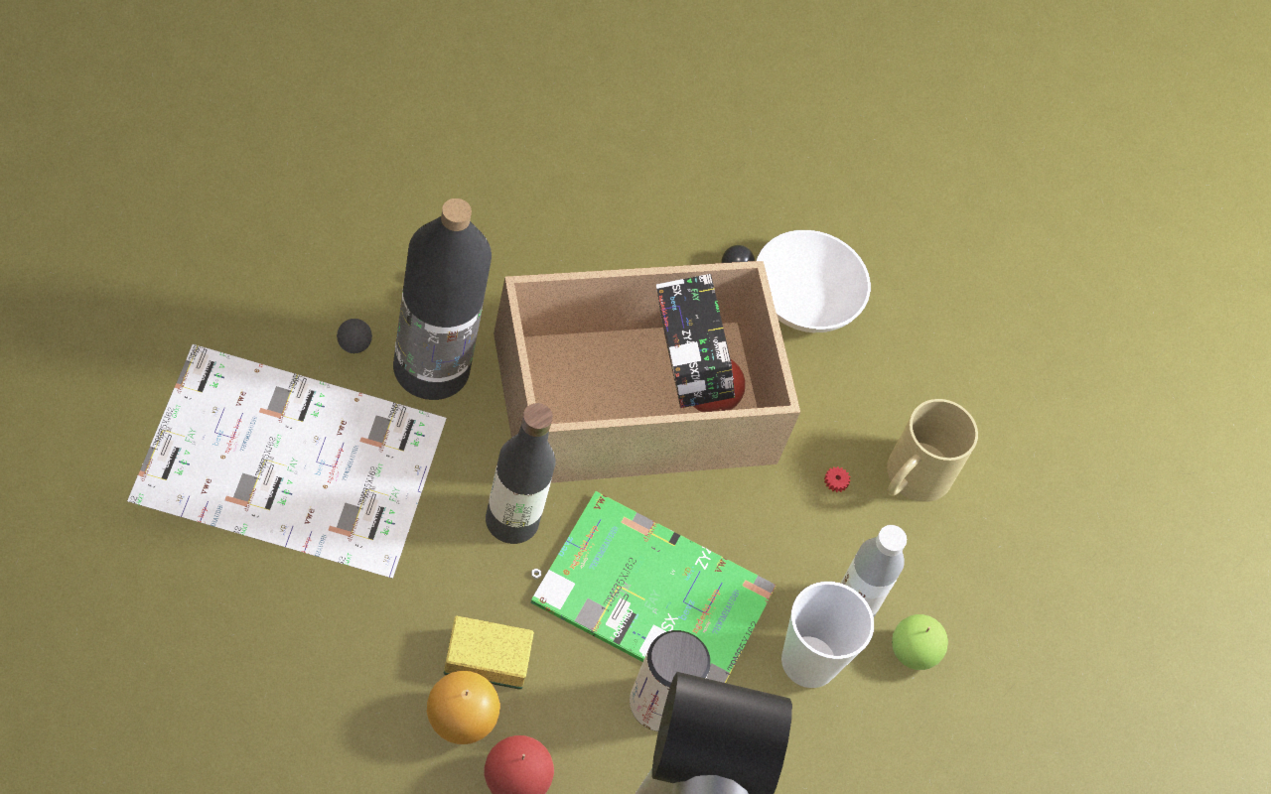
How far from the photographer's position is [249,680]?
2325 millimetres

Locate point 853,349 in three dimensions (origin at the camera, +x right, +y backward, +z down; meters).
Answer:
(0.259, -2.657, -0.056)

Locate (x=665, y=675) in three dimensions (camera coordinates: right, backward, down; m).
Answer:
(0.031, -2.270, 0.283)

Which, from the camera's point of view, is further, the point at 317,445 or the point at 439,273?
the point at 317,445

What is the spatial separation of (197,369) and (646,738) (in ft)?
2.138

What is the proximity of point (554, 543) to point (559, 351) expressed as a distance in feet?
0.809

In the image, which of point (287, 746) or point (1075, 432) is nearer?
point (287, 746)

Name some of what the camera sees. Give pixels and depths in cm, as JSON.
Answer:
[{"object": "bottle", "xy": [522, 478], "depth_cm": 233.2}]

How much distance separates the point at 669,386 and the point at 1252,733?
2.491 feet

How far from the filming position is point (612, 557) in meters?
2.455

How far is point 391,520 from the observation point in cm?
244.5

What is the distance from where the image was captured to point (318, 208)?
8.649 feet

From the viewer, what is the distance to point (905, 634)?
242.1 cm

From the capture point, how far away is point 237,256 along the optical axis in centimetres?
258.5

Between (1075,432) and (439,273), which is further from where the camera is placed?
(1075,432)

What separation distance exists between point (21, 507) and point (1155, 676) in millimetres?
1256

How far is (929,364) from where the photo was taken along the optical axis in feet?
8.741

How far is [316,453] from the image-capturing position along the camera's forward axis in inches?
97.31
